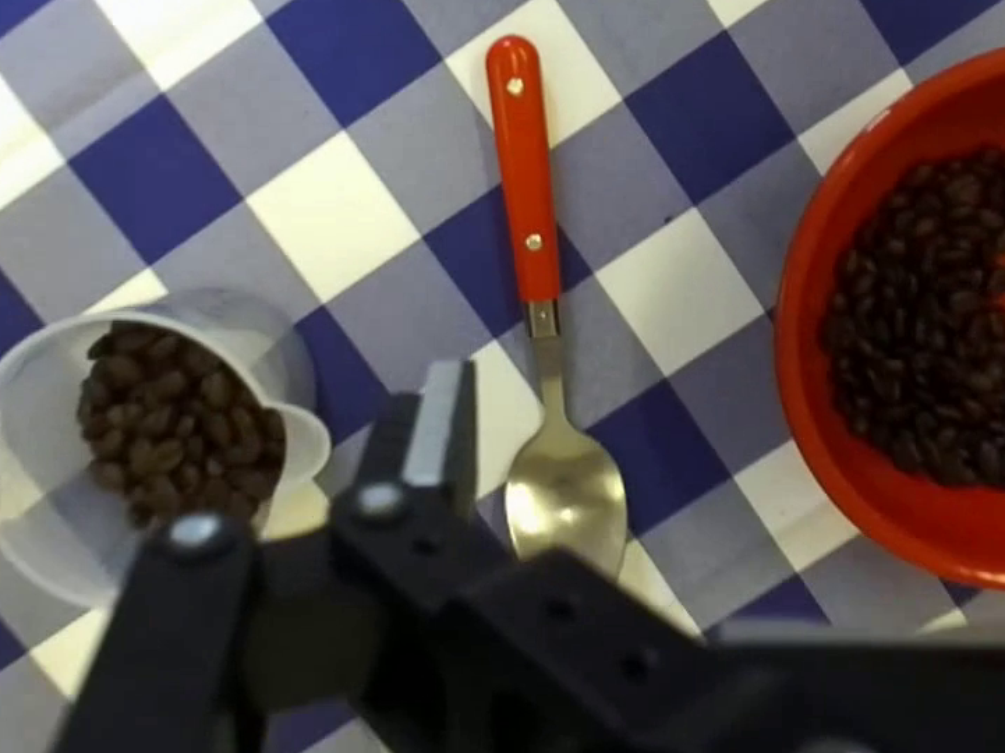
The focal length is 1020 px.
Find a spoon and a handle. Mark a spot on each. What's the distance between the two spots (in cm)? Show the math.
Spoon: at (562, 495), depth ≈ 35.9 cm
Handle: at (512, 60), depth ≈ 32.9 cm
Difference across the image ≈ 14.7 cm
Depth difference = 35.9 - 32.9 = 3.0 cm
Distance = √(difference across the image² + depth difference²) = √(14.7² + 3.0²) = 15.0 cm
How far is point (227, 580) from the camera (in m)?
0.099
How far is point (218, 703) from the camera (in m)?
0.084
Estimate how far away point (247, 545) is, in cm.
10.5
